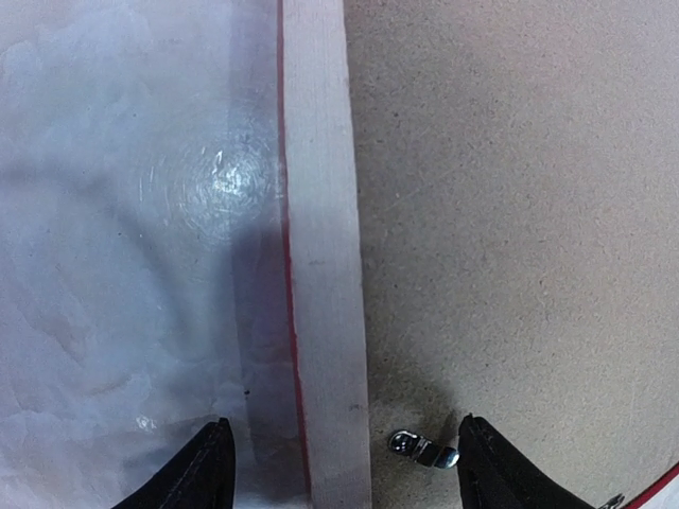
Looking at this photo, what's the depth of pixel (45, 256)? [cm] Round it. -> 8 centimetres
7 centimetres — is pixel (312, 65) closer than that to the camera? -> no
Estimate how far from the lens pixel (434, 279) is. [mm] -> 102 millimetres
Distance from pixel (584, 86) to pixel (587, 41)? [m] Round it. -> 0.02 metres
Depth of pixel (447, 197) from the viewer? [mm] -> 104 millimetres
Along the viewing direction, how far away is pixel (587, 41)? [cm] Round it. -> 11 centimetres
